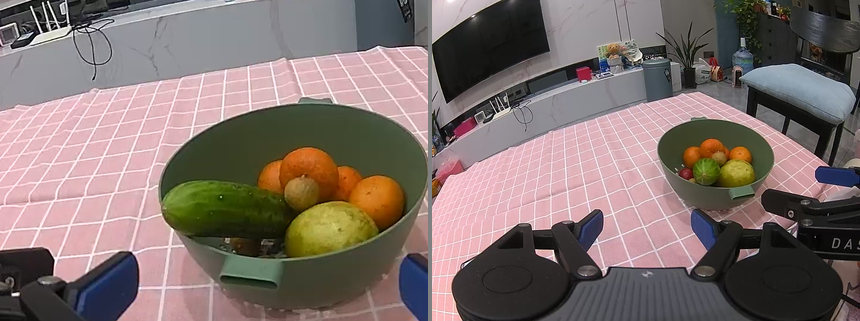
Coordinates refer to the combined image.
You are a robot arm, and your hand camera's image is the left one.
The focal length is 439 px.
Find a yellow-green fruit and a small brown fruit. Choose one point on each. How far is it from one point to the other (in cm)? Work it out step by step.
Yellow-green fruit: at (330, 229), depth ≈ 28.0 cm
Small brown fruit: at (301, 191), depth ≈ 31.2 cm
Offset across the image ≈ 2.8 cm
Depth offset = 31.2 − 28.0 = 3.2 cm
Total distance = √(offset across the image² + depth offset²) = √(2.8² + 3.2²) = 4.3 cm
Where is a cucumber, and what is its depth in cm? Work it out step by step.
Pixel: (228, 208)
Opposite edges: (226, 237), (229, 181)
Size in the image = √((229 − 226)² + (237 − 181)²) = 56 px
Physical size ≈ 3.5 cm
Depth = focal length × physical size / size in the image = 439 × 3.5 / 56 = 27.4 cm
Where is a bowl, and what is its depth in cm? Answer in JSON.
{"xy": [359, 134], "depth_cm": 37.1}
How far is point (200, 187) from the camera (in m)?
0.250
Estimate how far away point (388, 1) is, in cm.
156.5
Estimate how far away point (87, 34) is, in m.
1.733
